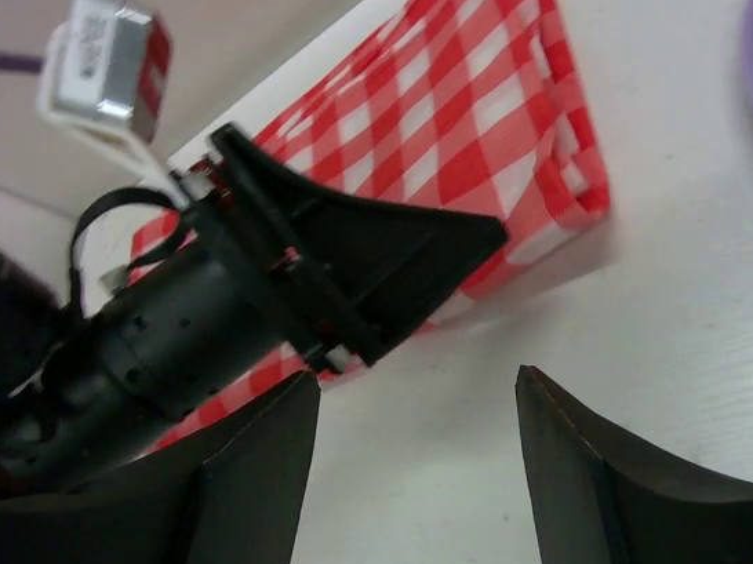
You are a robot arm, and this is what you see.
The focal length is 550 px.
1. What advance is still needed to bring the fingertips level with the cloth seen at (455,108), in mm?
249 mm
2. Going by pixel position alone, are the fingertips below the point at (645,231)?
yes
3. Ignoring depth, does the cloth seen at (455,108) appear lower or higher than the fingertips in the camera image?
higher
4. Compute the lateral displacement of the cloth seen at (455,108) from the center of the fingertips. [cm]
right by 2.0 cm
